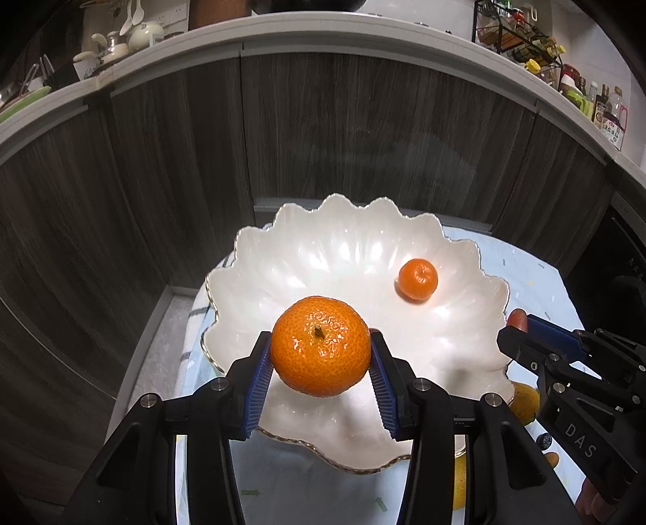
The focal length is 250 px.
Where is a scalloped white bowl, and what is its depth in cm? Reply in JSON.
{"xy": [343, 250], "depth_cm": 29.2}
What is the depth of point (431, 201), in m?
0.480
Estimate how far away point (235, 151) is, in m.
0.429
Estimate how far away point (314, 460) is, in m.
0.155
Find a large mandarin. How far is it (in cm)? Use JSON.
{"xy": [320, 345], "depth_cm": 9.3}
